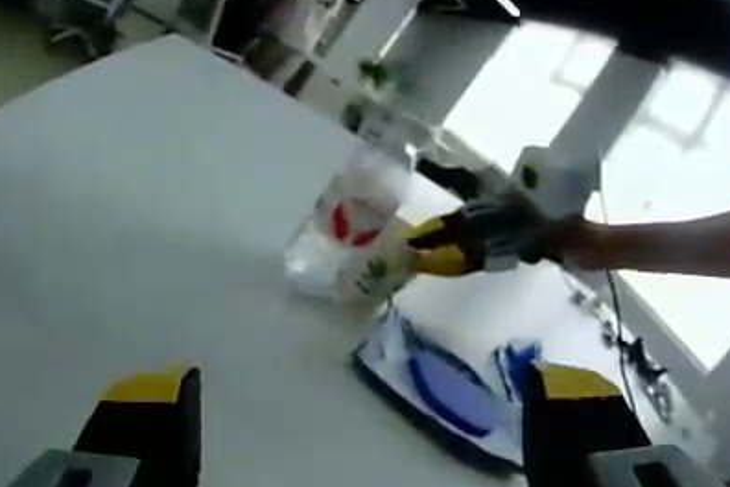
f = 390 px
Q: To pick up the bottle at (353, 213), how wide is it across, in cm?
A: 6.1
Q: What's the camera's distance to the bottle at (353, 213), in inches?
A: 12.1
